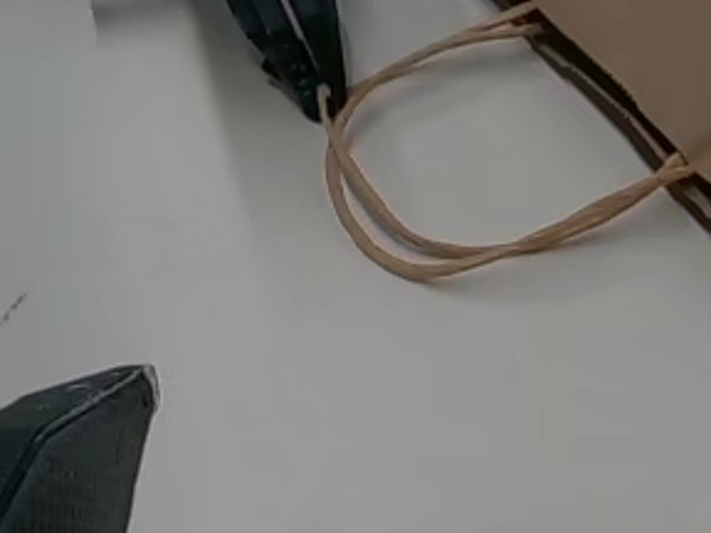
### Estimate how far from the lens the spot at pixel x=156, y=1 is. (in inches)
12.9 in

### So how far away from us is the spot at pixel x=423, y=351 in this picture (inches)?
9.7 in

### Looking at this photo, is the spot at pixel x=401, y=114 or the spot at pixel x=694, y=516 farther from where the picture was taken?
the spot at pixel x=401, y=114

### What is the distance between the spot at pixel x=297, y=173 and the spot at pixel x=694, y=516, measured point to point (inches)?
5.6 in

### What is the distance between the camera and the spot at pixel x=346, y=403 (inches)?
9.4 in

